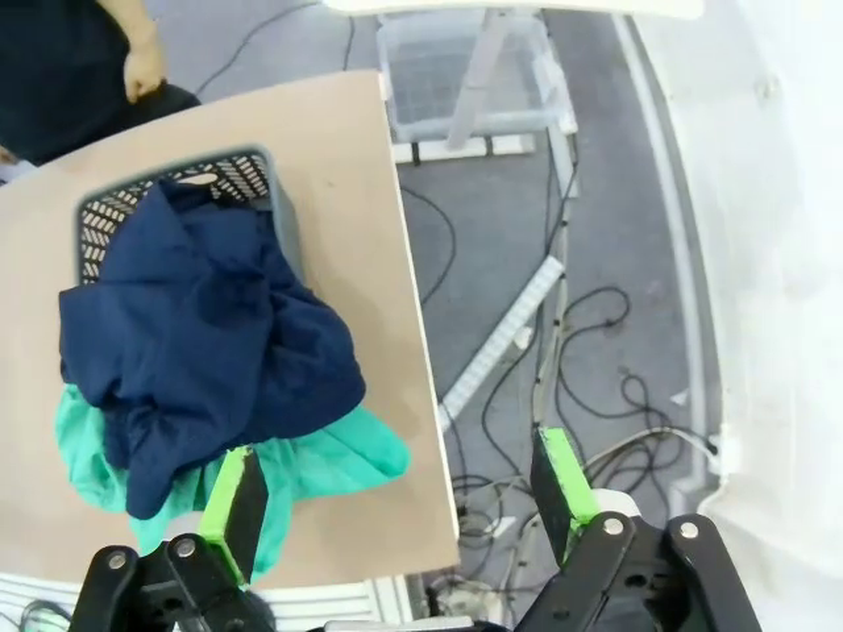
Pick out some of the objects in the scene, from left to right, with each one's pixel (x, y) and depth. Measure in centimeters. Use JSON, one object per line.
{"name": "navy blue cloth", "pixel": [196, 339], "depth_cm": 27.6}
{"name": "gray plastic basket", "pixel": [246, 175], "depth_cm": 43.7}
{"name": "green cloth", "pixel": [357, 452], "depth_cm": 37.7}
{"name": "clear plastic bin", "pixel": [424, 57], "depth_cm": 141.0}
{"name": "black cable", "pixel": [466, 535], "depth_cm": 138.4}
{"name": "black cable", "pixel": [469, 481], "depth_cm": 139.6}
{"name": "white power strip", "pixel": [528, 300], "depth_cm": 140.9}
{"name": "black cable", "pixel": [653, 418], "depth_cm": 142.1}

